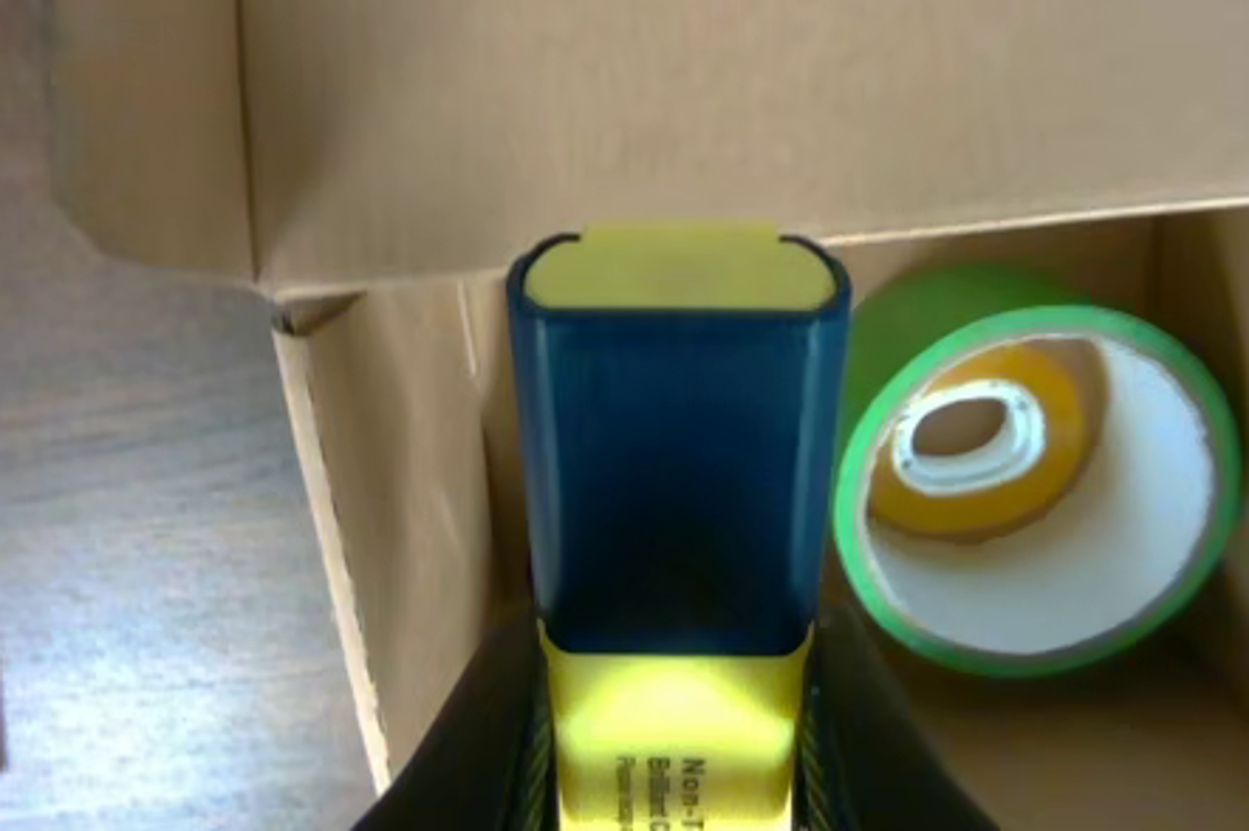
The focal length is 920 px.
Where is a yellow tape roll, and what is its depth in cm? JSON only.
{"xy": [962, 496], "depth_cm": 24.4}
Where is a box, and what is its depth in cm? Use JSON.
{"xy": [1157, 55], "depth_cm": 14.2}
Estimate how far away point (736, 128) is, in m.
0.143
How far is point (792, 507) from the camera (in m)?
0.073
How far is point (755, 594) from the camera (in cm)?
7.6
